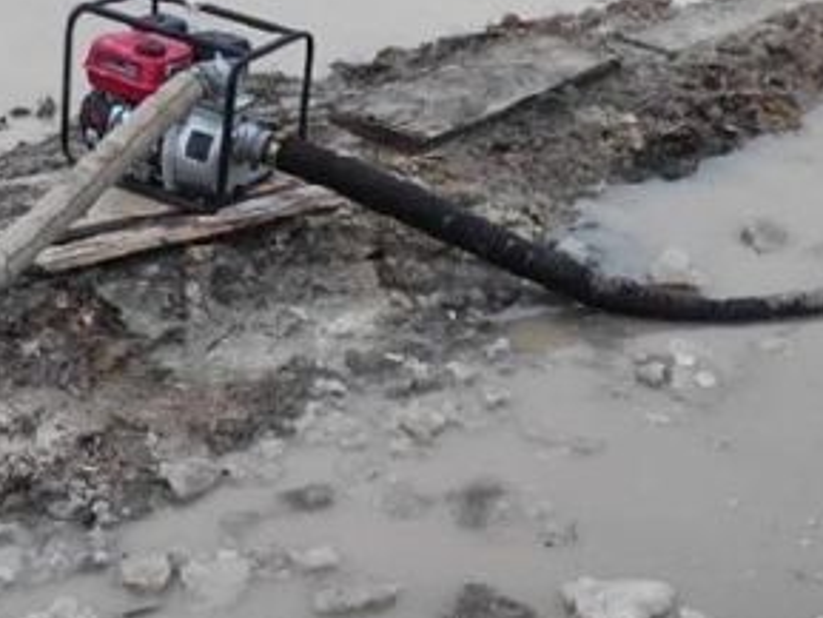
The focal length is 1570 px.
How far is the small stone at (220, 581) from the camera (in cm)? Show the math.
Edge pixels: (179, 577), (252, 577)
Real span ≈ 16.6 cm
Span in the image = 252 - 179 = 73 px
Depth = focal length · real span / span in the image = 1570 · 16.6 / 73 = 357.0 cm
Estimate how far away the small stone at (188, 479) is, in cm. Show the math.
Edge pixels: (163, 485), (226, 470)
Real span ≈ 16.0 cm
Span in the image = √((226 - 163)² + (485 - 470)²) = 65 px
Depth = focal length · real span / span in the image = 1570 · 16.0 / 65 = 386.5 cm
